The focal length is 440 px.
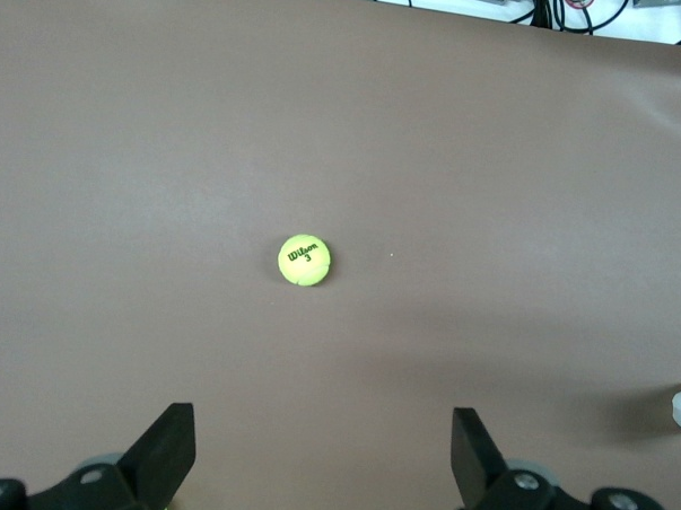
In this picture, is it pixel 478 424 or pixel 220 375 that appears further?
pixel 220 375

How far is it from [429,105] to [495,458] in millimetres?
582

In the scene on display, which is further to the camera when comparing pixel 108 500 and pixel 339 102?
pixel 339 102

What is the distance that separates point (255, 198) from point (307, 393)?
11.34 inches

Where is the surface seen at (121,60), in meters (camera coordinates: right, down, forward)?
(-0.305, -0.272, 0.621)

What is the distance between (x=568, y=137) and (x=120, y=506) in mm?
691

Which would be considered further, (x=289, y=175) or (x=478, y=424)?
(x=289, y=175)

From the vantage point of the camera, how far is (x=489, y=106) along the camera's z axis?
626 millimetres

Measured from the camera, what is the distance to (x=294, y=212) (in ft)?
2.047

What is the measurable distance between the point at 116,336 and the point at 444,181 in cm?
51.5

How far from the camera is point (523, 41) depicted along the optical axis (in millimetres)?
626

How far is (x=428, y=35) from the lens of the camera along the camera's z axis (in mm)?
625

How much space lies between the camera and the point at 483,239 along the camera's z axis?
626mm

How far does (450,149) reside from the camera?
2.052ft

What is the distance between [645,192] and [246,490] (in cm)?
72.5

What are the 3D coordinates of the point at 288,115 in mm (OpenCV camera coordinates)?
(-73, -196, 624)

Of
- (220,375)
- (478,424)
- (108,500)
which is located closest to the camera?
(108,500)

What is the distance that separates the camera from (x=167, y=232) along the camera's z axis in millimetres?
622

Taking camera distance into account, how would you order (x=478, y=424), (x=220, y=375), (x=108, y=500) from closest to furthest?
(x=108, y=500) < (x=478, y=424) < (x=220, y=375)

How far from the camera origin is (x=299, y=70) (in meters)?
0.623

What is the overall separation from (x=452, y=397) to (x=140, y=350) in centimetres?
45.2

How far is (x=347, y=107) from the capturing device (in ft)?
2.048

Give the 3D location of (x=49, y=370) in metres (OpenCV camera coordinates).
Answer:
(-0.412, 0.164, 0.620)
